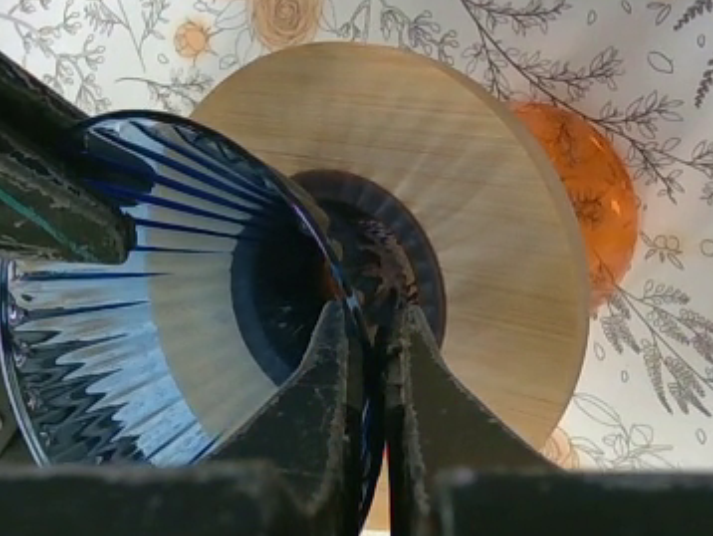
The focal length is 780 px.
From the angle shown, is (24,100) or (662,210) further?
(662,210)

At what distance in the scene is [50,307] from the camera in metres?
0.171

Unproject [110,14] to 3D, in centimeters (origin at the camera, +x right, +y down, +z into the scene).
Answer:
(-12.6, -13.0, 39.8)

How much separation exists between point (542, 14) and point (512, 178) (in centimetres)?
15.4

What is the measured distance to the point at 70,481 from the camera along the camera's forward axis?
35 mm

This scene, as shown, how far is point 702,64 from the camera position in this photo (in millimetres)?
265

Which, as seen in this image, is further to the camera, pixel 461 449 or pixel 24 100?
pixel 24 100

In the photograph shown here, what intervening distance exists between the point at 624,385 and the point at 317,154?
0.178 metres

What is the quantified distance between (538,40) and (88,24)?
0.242m

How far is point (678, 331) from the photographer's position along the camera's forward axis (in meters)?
0.286

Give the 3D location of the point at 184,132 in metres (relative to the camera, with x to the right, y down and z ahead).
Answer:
(-0.032, -0.025, 0.144)

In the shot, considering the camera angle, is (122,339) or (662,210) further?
(662,210)

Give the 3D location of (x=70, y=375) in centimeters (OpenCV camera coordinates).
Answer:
(-6.3, 2.4, 17.6)

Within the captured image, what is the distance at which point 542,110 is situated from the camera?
0.972 feet

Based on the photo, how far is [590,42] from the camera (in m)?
0.283

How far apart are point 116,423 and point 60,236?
0.161 feet

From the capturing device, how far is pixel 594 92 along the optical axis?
0.937 ft

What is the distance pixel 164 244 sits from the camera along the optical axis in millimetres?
176

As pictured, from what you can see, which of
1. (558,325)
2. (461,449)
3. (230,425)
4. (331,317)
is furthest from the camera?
(230,425)

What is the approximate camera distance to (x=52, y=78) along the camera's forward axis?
16.78 inches

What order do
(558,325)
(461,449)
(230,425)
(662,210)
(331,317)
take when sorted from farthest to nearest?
(662,210) > (230,425) > (558,325) > (331,317) > (461,449)

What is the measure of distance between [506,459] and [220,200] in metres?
0.109
